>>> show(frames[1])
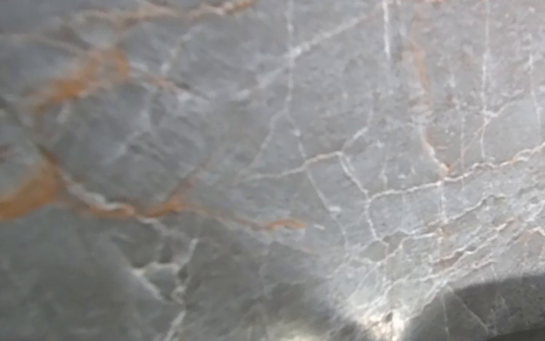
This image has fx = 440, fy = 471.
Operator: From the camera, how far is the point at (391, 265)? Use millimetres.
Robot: 89 mm
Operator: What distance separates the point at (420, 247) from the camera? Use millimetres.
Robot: 90 mm
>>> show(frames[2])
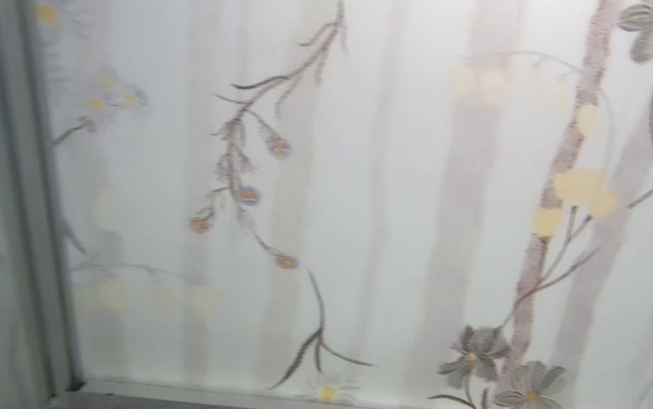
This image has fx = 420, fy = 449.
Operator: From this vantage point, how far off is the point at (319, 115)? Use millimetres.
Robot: 460 mm
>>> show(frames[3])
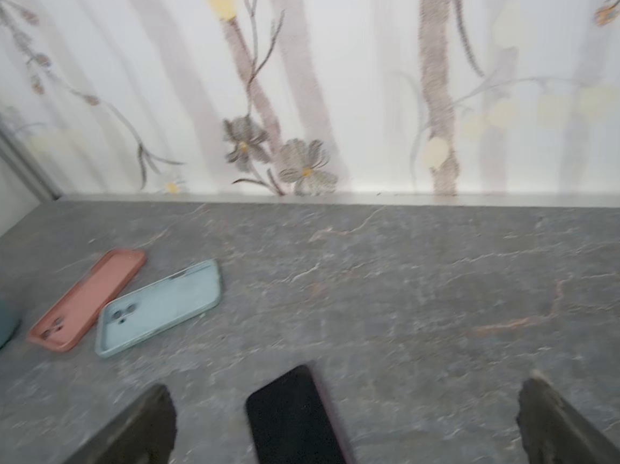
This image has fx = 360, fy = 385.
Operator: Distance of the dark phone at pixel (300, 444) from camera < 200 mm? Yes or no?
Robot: no
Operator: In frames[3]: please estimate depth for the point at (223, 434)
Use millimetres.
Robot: 367 mm
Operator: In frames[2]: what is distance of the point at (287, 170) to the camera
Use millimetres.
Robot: 483 mm
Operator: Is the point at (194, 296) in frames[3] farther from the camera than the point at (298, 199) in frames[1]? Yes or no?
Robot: yes
